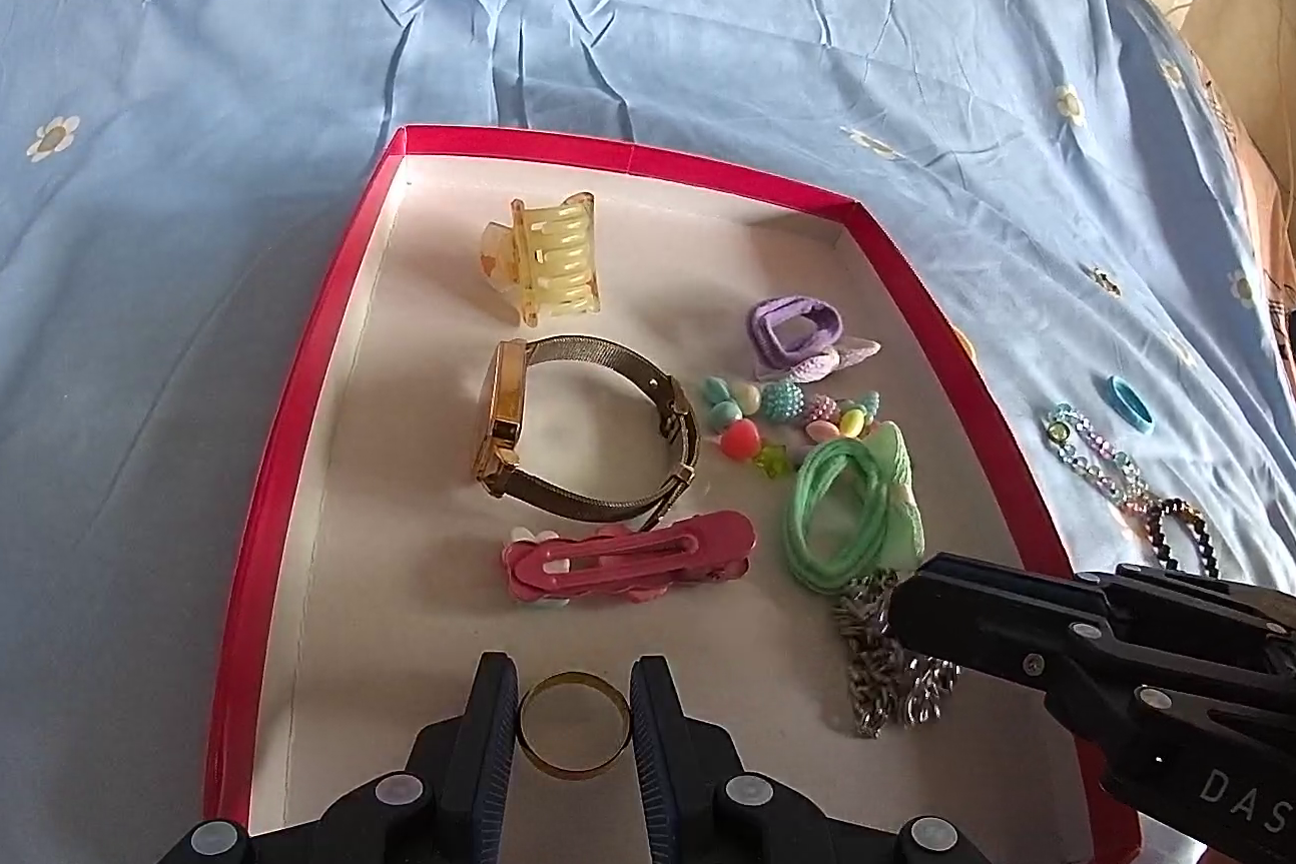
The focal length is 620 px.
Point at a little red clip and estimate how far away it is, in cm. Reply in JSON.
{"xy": [708, 548], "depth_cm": 14.1}
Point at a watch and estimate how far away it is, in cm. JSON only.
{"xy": [497, 467], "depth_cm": 13.9}
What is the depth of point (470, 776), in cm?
8.3
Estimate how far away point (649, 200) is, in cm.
24.1
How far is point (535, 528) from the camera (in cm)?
14.9
